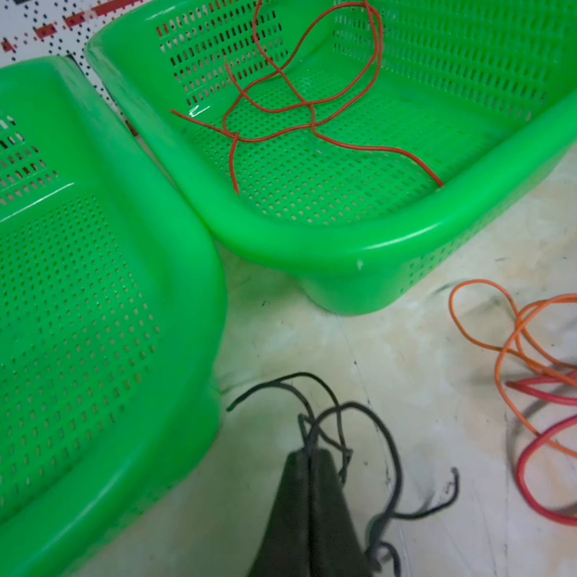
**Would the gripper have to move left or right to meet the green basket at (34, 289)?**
left

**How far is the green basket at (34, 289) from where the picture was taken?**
0.252 meters

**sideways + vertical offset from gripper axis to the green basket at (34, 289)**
left 0.211 meters; down 0.028 meters

